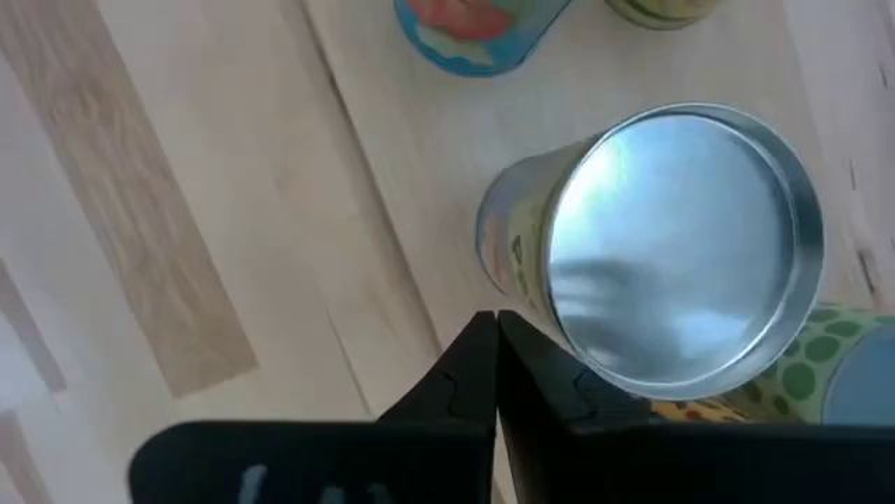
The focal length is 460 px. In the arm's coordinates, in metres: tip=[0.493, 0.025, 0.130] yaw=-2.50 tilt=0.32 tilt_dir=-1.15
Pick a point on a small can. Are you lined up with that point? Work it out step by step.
Small can: at (825, 385)
Spot straight below the gripper: (462, 288)
Error right in the picture ≈ 0.126 m
Error up in the picture ≈ -0.030 m
Picture right, in the arm's axes = (cos(yaw), sin(yaw)) = (cos(-2.50), sin(-2.50)) = (-0.801, -0.598)
Picture up, in the arm's axes = (-sin(yaw), cos(yaw)) = (0.598, -0.801)
Move = error right × picture right + error up × picture up = 0.126 × (-0.801, -0.598) + (-0.030) × (0.598, -0.801) = (-0.119, -0.051) m
Goal = tip + move = (0.493, 0.025) + (-0.119, -0.051) = (0.374, -0.026) m
Distance to move = √((-0.119)² + (-0.051)²) = 0.129 m
Lined up (within 0.02 m)? 0.129 ≥ 0.02, so no
